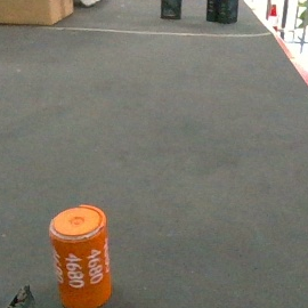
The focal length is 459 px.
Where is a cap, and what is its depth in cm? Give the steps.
Pixel: (79, 221)
Edge pixels: (51, 223), (104, 223)
Apparent size = 104 - 51 = 53 px
True size ~ 3.9 cm
Depth = focal length * true size / apparent size = 459 * 3.9 / 53 = 33.8 cm
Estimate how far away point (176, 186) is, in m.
0.56
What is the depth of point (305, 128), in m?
0.72
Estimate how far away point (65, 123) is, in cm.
70.7
